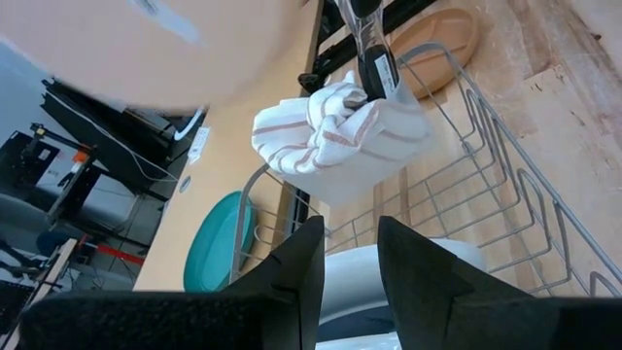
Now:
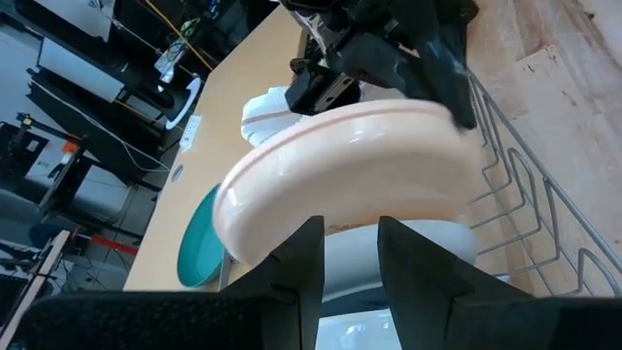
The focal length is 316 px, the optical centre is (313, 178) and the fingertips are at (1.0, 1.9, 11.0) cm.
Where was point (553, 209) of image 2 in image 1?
[563, 230]
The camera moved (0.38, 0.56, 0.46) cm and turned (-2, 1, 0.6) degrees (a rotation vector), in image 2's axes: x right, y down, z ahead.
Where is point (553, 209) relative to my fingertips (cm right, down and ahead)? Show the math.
In image 1: (563, 230)
Lens distortion: small
Without the rotation = (563, 230) rotated by (2, -1, -0.6) degrees = (553, 216)
Disparity in y = 216 − 209 = 7 px, too small to triangulate
Depth by eye ≈ 28.1 cm
Right of the camera ≈ 21.6 cm
Down from the camera ≈ 2.8 cm
Offset = (right, down, depth) − fingertips = (21.6, 2.8, 28.1) − (1.0, 1.9, 11.0) = (20.6, 0.9, 17.1) cm
Between the fingers? no
